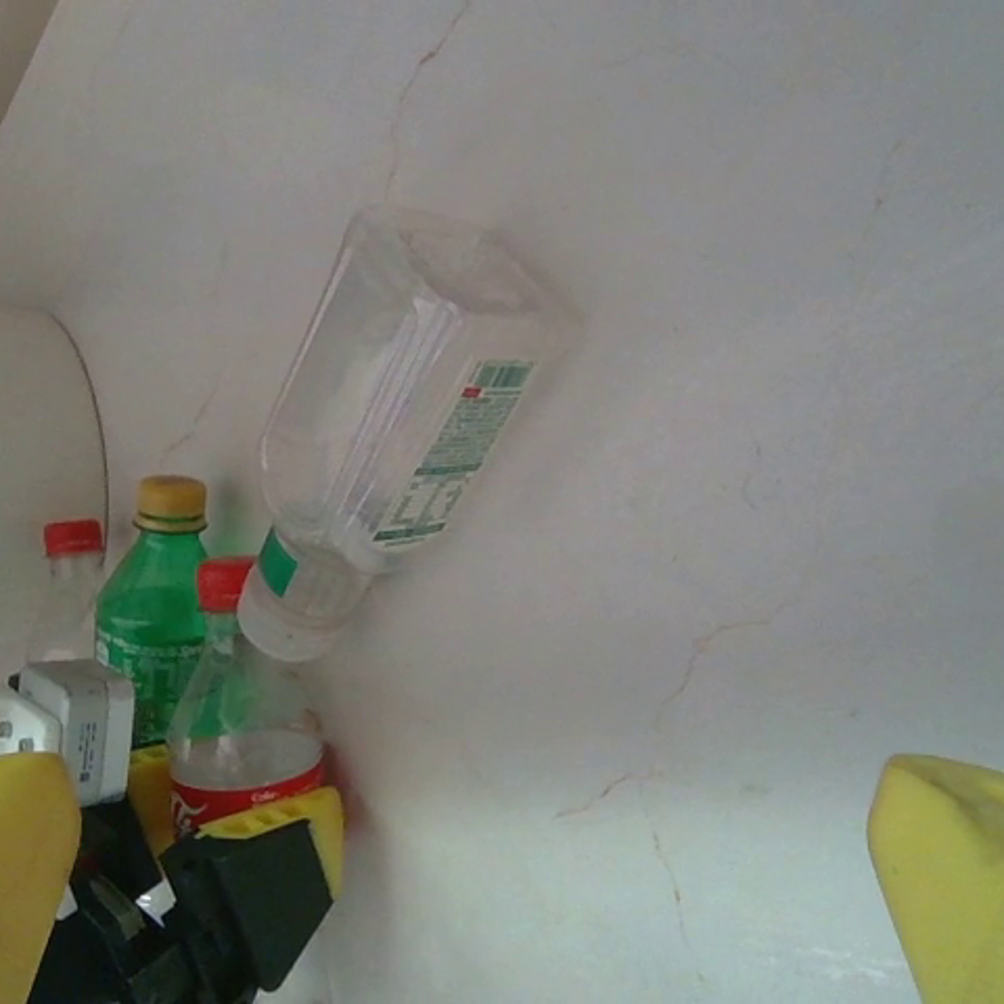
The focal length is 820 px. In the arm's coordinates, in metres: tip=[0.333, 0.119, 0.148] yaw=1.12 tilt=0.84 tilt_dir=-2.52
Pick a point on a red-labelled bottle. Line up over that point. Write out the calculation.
Red-labelled bottle: pixel (245, 743)
Spot straight below the gripper: (882, 606)
Gap right in the image ≈ -0.217 m
Gap up in the image ≈ -0.084 m
Image right, in the arm's axes = (cos(yaw), sin(yaw)) = (cos(1.12), sin(1.12)) = (0.436, 0.900)
Image up, in the arm's axes = (-sin(yaw), cos(yaw)) = (-0.900, 0.436)
Move = gap right * image right + gap up * image up = -0.217 * (0.436, 0.900) + (-0.084) * (-0.900, 0.436) = (-0.019, -0.232) m
Goal = tip + move = (0.333, 0.119) + (-0.019, -0.232) = (0.314, -0.113) m
Distance to move = sqrt((-0.019)^2 + (-0.232)^2) = 0.233 m
Lined up before the move (within 0.02 m)? 0.233 >= 0.02, so no
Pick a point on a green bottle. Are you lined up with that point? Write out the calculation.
Green bottle: pixel (147, 615)
Spot straight below the gripper: (882, 606)
Gap right in the image ≈ -0.295 m
Gap up in the image ≈ -0.046 m
Image right, in the arm's axes = (cos(yaw), sin(yaw)) = (cos(1.12), sin(1.12)) = (0.436, 0.900)
Image up, in the arm's axes = (-sin(yaw), cos(yaw)) = (-0.900, 0.436)
Move = gap right * image right + gap up * image up = -0.295 * (0.436, 0.900) + (-0.046) * (-0.900, 0.436) = (-0.087, -0.286) m
Goal = tip + move = (0.333, 0.119) + (-0.087, -0.286) = (0.246, -0.167) m
Distance to move = sqrt((-0.087)^2 + (-0.286)^2) = 0.299 m
Lined up (within 0.02 m)? 0.299 >= 0.02, so no
